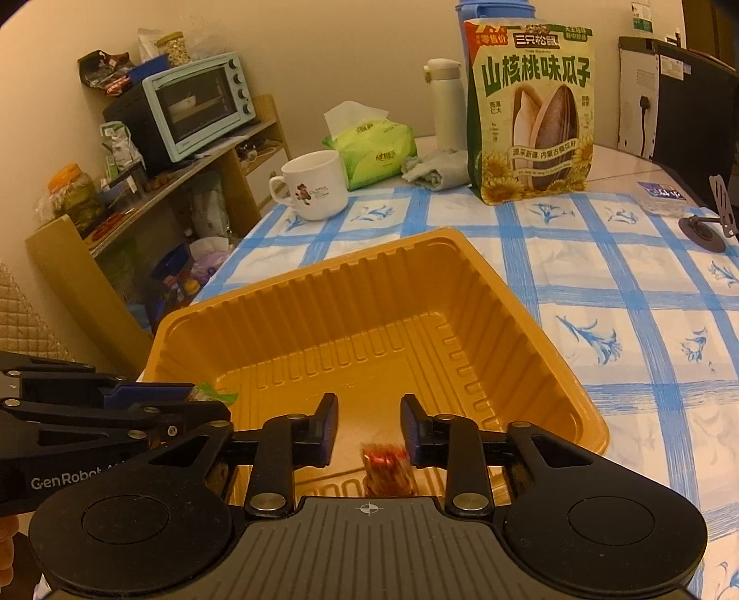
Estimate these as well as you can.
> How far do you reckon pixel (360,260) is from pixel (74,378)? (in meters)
Roughly 0.218 m in a straight line.
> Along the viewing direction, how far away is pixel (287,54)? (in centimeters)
91.5 cm, roughly.
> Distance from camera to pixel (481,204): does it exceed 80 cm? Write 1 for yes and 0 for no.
0
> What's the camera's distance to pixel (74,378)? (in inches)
Somewhere near 5.1 in.
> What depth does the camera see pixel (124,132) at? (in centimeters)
70.8 cm from the camera.
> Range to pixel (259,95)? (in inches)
About 41.1 in.
